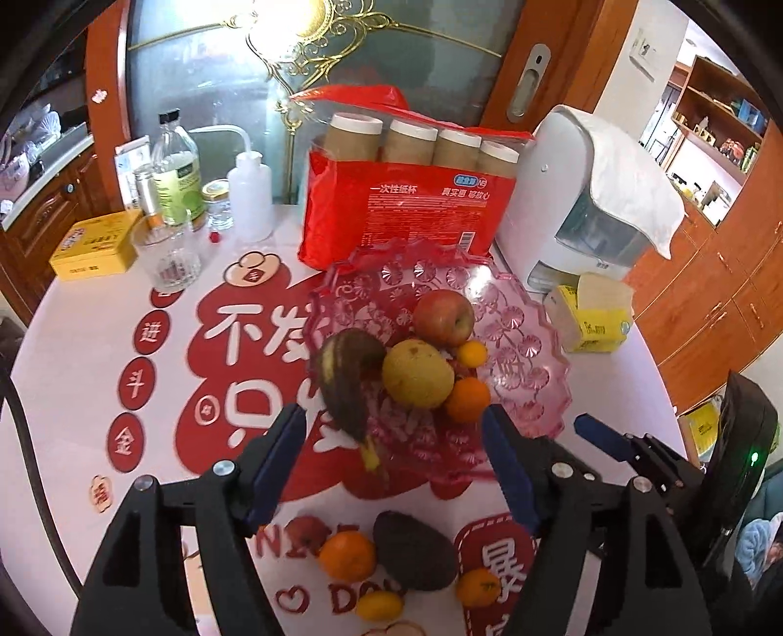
If you widened the canvas to add room next to the dark avocado on the side away from the white dispenser, which edge would you extend, right or left?
Left.

Right or left: which direction should I push the white dispenser to widen its gap from the photo's centre line?
Right.

